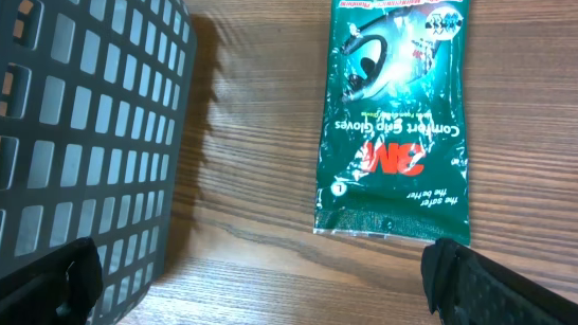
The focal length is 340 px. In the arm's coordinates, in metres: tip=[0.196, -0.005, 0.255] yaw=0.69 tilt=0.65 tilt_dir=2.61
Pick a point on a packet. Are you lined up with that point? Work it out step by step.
Packet: at (394, 150)
Spot straight below the gripper: (329, 206)
Error right in the image ~ 0.064 m
Error up in the image ~ 0.054 m
Image right, in the arm's axes = (cos(yaw), sin(yaw)) = (cos(0.69), sin(0.69)) = (0.771, 0.637)
Image up, in the arm's axes = (-sin(yaw), cos(yaw)) = (-0.637, 0.771)
Move = error right * image right + error up * image up = 0.064 * (0.771, 0.637) + 0.054 * (-0.637, 0.771) = (0.015, 0.082) m
New position = tip + move = (0.196, -0.005) + (0.015, 0.082) = (0.211, 0.077) m
Distance to move = sqrt(0.015**2 + 0.082**2) = 0.083 m
Lined up (within 0.02 m)? 0.083 >= 0.02, so no
